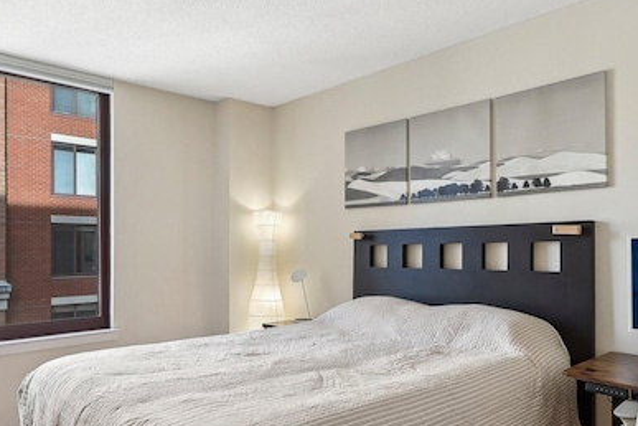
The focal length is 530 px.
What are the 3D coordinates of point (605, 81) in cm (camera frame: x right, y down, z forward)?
(141, -64, 260)

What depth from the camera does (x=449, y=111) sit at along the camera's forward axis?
3.26 m

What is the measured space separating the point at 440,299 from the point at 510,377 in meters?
1.12

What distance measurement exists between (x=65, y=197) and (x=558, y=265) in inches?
128

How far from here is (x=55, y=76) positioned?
366 cm

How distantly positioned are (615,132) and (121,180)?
3.20 m

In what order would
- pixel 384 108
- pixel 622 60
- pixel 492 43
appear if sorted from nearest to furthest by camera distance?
pixel 622 60, pixel 492 43, pixel 384 108

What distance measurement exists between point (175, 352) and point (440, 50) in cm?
237

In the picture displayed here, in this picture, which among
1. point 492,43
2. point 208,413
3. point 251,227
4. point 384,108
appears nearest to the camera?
point 208,413

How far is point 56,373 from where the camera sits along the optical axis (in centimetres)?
209

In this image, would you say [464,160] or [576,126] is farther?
[464,160]

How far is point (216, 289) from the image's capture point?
14.3ft

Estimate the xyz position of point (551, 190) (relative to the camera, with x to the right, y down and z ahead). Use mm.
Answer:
(1230, -113, 2752)

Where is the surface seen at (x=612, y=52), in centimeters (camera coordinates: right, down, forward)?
(144, -78, 259)

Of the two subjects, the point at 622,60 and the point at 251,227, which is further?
the point at 251,227

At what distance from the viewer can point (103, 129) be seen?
3964 mm

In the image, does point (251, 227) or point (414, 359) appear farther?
point (251, 227)

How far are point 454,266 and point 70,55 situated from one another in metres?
2.75

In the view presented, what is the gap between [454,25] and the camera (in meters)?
3.00

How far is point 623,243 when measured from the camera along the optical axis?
2460 mm

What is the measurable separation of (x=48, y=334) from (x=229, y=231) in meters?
1.47

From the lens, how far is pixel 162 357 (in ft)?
7.60

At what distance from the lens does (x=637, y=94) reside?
2.49m
